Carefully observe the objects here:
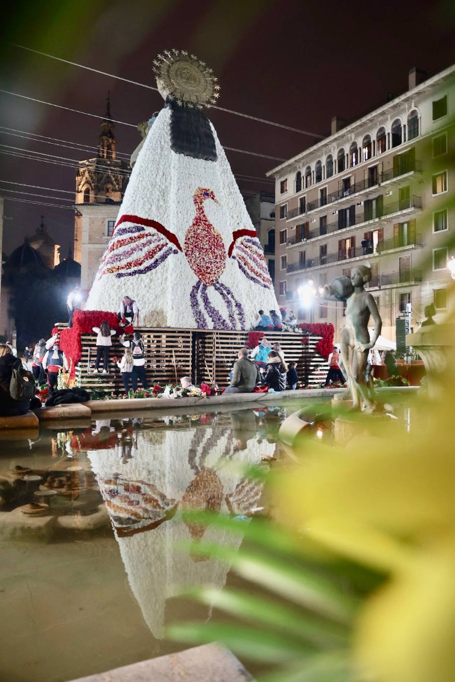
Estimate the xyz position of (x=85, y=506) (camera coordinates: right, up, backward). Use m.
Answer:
(-1.28, -1.49, -4.27)

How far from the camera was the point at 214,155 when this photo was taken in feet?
55.8

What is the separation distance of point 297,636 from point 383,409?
100cm

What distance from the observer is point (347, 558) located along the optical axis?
0.55 m

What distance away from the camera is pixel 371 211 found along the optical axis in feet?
2.44

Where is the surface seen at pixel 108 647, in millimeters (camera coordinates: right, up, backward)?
(-564, -1451, -2246)

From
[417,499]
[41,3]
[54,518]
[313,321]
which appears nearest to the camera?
[417,499]

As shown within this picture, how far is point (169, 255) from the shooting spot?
1540cm

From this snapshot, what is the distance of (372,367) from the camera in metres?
16.1

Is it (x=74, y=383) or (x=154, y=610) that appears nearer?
(x=154, y=610)

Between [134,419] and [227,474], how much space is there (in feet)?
16.0

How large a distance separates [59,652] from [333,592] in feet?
7.18

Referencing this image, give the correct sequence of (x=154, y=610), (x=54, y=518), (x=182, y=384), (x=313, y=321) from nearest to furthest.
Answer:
(x=154, y=610) → (x=54, y=518) → (x=182, y=384) → (x=313, y=321)

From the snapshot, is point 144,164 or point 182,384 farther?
point 144,164

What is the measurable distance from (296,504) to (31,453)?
6.54 meters

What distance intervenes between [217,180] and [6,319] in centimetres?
3129

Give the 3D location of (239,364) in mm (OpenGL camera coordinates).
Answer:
(303, -613, -12312)

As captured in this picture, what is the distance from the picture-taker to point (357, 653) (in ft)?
1.62

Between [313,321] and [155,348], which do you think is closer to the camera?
[155,348]

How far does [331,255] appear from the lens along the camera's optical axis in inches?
1204

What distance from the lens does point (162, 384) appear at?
46.2 feet

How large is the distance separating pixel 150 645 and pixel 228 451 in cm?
435

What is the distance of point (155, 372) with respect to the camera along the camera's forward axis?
46.1ft
